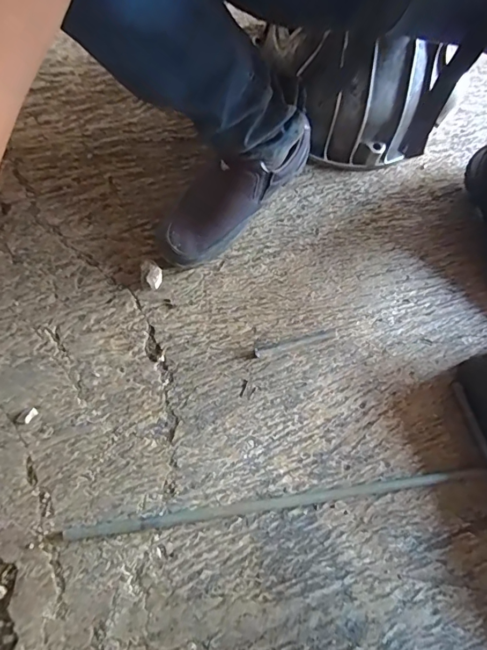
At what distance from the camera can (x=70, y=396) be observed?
1.671 ft

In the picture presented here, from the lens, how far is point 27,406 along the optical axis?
499mm

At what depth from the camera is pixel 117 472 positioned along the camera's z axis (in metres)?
0.49

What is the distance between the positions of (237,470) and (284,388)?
115 mm

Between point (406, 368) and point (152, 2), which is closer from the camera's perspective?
point (152, 2)

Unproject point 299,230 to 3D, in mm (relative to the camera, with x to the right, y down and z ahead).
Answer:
(81, -137, 616)

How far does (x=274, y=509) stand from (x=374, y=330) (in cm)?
26.6

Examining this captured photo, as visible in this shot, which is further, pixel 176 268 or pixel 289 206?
pixel 289 206

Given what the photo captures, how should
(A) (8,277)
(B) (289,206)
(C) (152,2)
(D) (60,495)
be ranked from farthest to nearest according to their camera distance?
(B) (289,206), (A) (8,277), (D) (60,495), (C) (152,2)

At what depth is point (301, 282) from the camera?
0.59m

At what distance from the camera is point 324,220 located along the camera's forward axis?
2.057ft

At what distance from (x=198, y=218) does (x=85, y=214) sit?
16.6cm

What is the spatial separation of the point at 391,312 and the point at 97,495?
0.44 metres

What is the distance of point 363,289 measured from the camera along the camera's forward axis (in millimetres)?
600

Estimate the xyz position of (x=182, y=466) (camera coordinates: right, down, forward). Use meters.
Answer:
(-0.072, 0.166, 0.501)

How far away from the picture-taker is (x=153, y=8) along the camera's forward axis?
30.3 cm

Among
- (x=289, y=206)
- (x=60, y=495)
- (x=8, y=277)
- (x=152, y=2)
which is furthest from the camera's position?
(x=289, y=206)

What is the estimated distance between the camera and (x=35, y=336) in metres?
0.53

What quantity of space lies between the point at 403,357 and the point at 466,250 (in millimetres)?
207

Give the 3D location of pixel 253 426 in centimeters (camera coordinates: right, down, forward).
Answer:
(1.2, 12.4, 52.4)

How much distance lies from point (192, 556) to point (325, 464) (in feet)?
0.61

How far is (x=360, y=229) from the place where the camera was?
2.066 feet
